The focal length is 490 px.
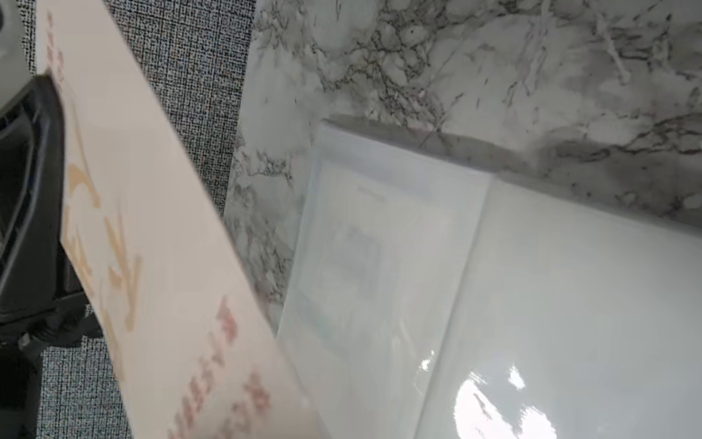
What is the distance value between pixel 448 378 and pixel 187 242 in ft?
0.573

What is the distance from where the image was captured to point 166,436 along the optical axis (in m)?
0.103

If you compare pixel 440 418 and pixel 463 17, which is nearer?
pixel 440 418

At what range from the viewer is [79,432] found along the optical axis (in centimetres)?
66.0

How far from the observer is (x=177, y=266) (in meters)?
0.092

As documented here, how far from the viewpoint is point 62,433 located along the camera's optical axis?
648 mm

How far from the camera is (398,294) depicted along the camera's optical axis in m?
0.272

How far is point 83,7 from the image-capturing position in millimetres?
108

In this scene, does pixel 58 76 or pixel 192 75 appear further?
pixel 192 75

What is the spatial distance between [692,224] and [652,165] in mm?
23

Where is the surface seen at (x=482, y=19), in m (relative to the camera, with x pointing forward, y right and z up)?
(0.264, 0.063, 0.092)

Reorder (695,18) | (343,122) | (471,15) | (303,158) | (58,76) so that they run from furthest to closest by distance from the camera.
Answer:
1. (303,158)
2. (343,122)
3. (471,15)
4. (695,18)
5. (58,76)

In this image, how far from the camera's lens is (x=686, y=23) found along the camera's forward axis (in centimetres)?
18.4

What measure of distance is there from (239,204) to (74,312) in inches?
15.48

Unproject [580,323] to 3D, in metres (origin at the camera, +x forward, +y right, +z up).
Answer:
(0.180, 0.076, -0.034)

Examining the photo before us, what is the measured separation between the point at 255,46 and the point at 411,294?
1.338 feet

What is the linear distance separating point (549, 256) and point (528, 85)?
79mm

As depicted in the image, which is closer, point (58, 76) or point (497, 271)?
point (58, 76)

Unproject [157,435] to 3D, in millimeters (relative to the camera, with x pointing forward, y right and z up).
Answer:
(106, -46, -47)

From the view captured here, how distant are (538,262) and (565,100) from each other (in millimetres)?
65

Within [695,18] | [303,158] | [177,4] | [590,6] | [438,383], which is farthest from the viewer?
[177,4]

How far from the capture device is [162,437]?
105 millimetres

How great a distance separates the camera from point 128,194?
4.16 inches
